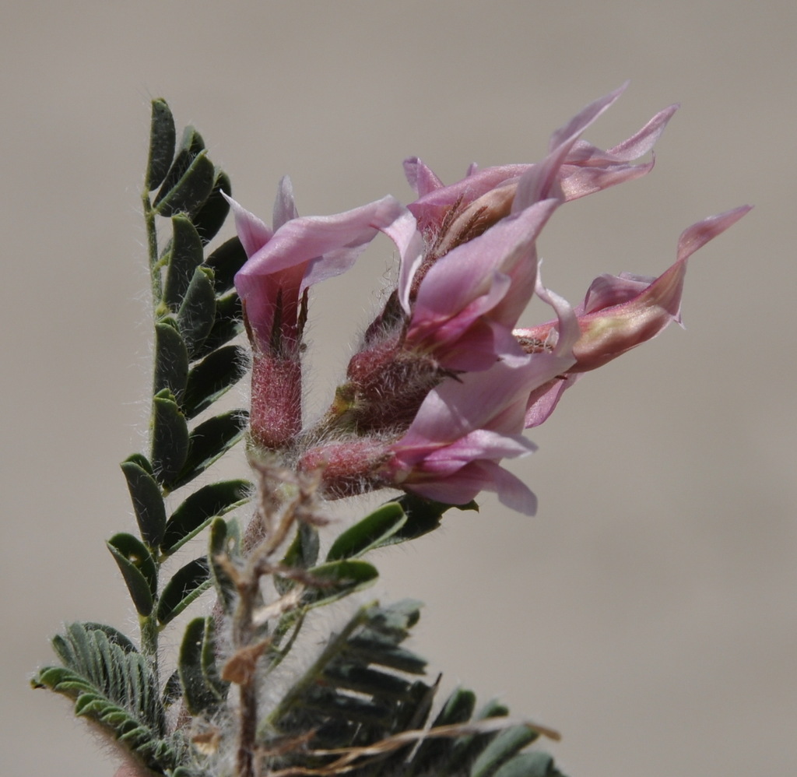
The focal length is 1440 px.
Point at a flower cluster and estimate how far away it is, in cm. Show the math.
Position in the image: (447, 319)
Edge pixels: (252, 431), (746, 208)
Span in pixels = √((746 − 252)² + (431 − 208)²) = 542 px
True span ≈ 3.2 cm
Depth = focal length × true span ÷ span in pixels = 1440 × 3.2 ÷ 542 = 8.5 cm
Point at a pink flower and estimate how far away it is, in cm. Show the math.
Position in the image: (465, 276)
Edge pixels: (349, 427), (619, 90)
Span in pixels = √((619 − 349)² + (427 − 90)²) = 432 px
True span ≈ 2.5 cm
Depth = focal length × true span ÷ span in pixels = 1440 × 2.5 ÷ 432 = 8.3 cm
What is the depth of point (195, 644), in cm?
8.0
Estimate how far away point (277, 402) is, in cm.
8.9
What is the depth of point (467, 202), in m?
0.089
